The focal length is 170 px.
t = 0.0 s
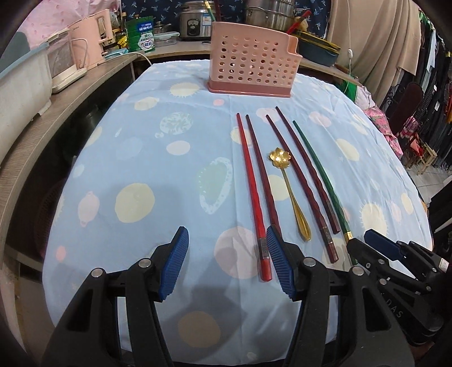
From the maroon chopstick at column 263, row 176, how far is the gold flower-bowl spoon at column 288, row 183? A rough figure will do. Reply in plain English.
I get 3 centimetres.
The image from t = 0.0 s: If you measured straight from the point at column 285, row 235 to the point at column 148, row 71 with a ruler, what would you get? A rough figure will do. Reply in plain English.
About 52 centimetres.
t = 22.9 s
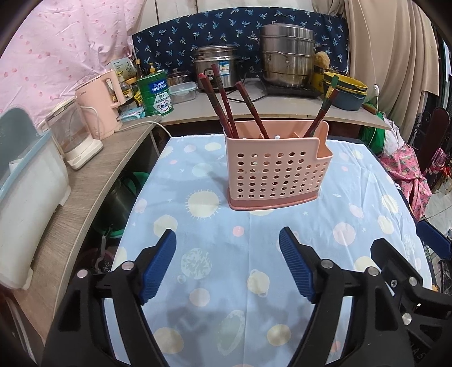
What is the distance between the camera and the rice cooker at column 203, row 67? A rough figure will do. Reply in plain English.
Somewhere near 72 centimetres.
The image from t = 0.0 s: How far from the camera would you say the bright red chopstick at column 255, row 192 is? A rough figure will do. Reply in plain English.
Roughly 18 centimetres.
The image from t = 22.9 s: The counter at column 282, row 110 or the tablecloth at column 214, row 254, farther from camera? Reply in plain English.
I'd go with the counter.
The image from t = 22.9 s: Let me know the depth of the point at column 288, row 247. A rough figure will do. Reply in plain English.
Looks like 10 centimetres.
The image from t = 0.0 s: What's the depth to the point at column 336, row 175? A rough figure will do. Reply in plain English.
Its depth is about 21 centimetres.
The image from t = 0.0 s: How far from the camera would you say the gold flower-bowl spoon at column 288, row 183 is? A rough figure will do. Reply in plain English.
19 centimetres from the camera.
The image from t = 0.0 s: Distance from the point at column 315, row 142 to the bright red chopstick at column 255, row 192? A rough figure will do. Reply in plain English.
Straight line: 15 centimetres.
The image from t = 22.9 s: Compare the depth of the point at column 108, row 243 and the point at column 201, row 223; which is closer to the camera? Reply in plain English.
The point at column 201, row 223 is closest.
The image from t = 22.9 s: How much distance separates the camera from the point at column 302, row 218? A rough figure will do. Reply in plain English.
Somewhere near 29 centimetres.
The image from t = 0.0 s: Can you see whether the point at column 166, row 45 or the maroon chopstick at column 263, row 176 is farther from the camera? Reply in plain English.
The more distant is the point at column 166, row 45.
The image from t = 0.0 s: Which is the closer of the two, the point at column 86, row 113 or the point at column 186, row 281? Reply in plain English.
The point at column 186, row 281.
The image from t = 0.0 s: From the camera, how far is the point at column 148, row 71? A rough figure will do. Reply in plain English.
It's roughly 39 centimetres from the lens.
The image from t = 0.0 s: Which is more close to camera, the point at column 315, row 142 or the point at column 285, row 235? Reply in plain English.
The closer one is the point at column 285, row 235.
